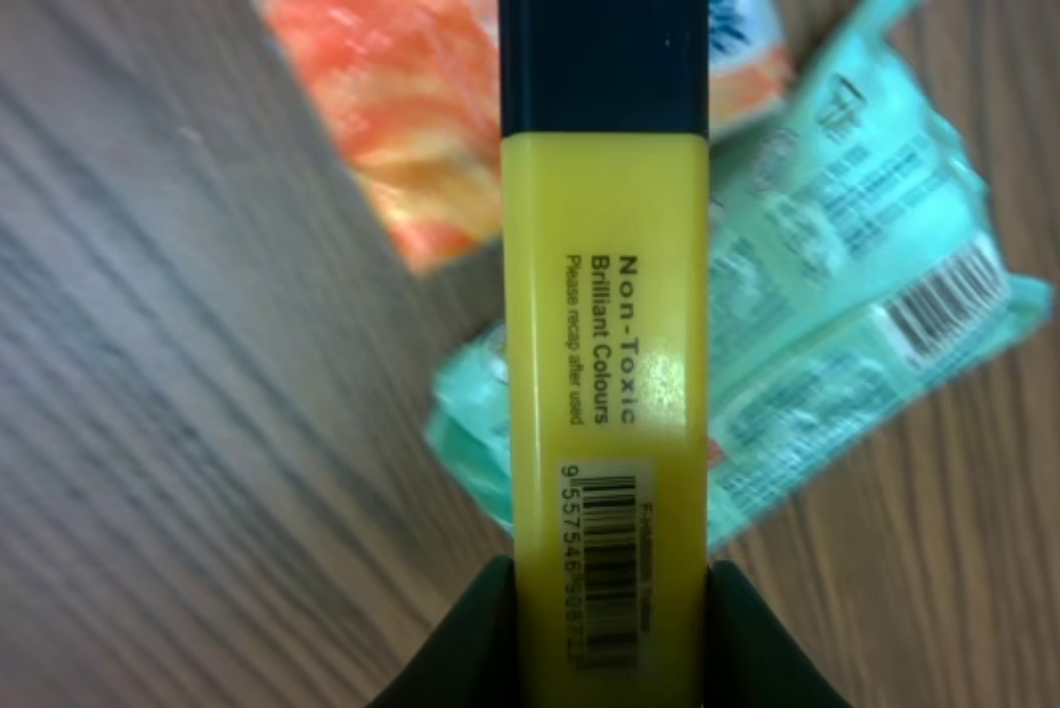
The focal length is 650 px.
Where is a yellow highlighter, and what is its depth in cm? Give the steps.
Position in the image: (602, 56)
Opposite edges: (509, 358), (706, 358)
Size in pixels = 706 - 509 = 197 px
Actual size ≈ 2.4 cm
Distance from the camera = focal length · actual size / size in pixels = 650 · 2.4 / 197 = 7.9 cm
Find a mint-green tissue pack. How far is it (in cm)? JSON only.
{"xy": [869, 298], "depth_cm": 12.7}
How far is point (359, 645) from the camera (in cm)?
16.6
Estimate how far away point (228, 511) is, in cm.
15.2
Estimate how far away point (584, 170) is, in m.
0.073
